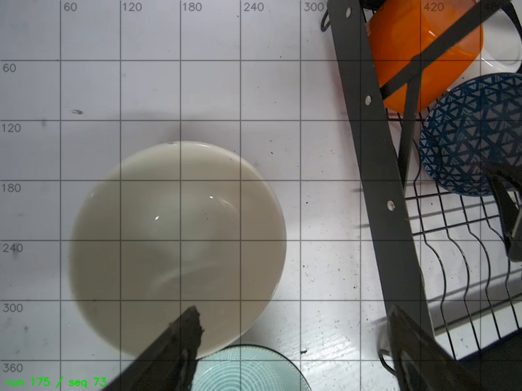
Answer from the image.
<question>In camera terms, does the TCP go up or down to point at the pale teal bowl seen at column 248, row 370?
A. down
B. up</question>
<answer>A</answer>
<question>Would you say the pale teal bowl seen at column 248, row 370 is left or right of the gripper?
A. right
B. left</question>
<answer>B</answer>
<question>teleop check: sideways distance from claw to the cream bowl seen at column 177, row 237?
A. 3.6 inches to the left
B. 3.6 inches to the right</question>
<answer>A</answer>
